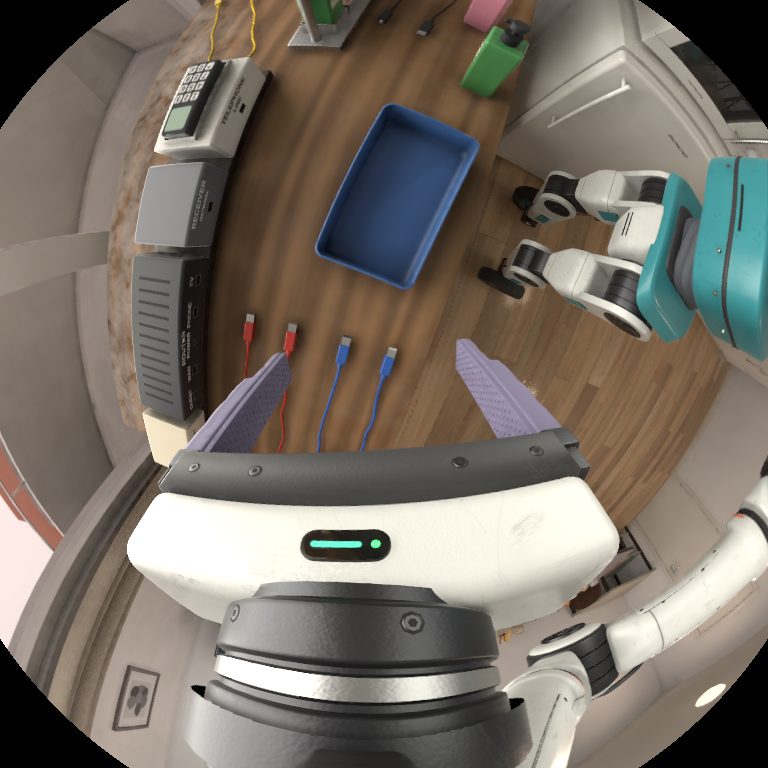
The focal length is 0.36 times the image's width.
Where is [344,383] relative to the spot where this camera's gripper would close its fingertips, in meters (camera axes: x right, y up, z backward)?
(-0.049, -0.018, -0.200)

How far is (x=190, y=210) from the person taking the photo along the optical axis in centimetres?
21.6

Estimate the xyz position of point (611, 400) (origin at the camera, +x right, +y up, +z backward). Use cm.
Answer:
(152.3, -11.0, -142.2)

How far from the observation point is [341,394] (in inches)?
16.36

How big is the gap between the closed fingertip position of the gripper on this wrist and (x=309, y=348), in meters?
0.201

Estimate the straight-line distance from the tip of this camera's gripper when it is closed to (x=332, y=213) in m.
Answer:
0.186

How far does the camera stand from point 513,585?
3.9cm

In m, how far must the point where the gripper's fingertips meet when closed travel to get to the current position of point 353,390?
0.211

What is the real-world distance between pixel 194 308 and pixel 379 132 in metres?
0.329

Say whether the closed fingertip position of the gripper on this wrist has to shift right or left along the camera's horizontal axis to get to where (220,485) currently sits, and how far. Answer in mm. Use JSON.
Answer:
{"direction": "left", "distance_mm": 38}

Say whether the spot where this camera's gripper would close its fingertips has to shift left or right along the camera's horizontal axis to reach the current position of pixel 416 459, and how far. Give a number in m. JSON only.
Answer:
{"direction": "right", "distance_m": 0.018}

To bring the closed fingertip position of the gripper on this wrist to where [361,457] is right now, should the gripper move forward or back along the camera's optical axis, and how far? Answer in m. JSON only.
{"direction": "back", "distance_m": 0.130}

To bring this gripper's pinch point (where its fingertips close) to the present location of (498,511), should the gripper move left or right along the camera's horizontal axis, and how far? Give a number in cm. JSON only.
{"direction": "right", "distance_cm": 3.5}

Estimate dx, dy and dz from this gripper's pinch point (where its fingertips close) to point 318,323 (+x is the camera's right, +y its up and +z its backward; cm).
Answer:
(-8.0, 6.4, -15.8)

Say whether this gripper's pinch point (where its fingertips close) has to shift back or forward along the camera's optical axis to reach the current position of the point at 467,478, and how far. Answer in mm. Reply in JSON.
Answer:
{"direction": "back", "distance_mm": 141}

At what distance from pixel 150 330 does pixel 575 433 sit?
6.756 feet

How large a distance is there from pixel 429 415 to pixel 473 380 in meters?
1.269

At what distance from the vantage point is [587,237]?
0.988 meters

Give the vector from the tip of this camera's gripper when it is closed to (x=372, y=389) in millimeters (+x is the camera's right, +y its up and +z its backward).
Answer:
(-8, -26, -206)

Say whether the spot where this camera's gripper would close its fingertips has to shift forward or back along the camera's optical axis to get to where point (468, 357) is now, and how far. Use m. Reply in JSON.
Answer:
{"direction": "back", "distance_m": 0.032}
